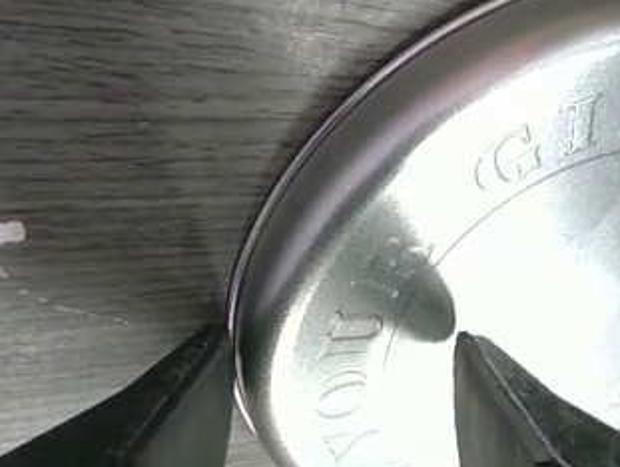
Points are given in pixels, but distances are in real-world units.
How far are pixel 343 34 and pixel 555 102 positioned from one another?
0.036 m

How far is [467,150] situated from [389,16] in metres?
0.024

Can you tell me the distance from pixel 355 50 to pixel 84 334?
0.219 ft

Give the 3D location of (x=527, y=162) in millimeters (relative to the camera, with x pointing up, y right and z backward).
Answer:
(12, 37, -132)

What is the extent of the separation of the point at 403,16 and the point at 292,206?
0.035 meters

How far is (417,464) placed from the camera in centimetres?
17.8

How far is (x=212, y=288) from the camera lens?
0.465ft

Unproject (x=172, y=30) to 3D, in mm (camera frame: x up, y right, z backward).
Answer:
(28, -19, -111)

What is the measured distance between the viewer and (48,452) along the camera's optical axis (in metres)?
0.086

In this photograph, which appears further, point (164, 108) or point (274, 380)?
point (274, 380)

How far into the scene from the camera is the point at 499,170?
0.130 metres

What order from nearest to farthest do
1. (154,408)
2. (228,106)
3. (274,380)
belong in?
(154,408)
(228,106)
(274,380)

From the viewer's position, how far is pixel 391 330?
145 millimetres

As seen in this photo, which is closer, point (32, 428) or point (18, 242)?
point (18, 242)

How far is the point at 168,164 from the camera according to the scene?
0.123 metres

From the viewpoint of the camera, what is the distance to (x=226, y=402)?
0.138 meters

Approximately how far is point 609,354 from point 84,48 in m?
0.138

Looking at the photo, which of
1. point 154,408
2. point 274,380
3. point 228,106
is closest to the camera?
point 154,408

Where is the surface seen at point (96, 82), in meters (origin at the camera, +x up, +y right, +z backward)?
(0.021, -0.030, -0.111)

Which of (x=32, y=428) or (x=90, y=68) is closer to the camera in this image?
(x=90, y=68)

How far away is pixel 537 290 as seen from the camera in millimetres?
155

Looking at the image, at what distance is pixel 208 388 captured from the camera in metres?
0.123

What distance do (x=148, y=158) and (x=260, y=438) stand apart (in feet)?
0.215
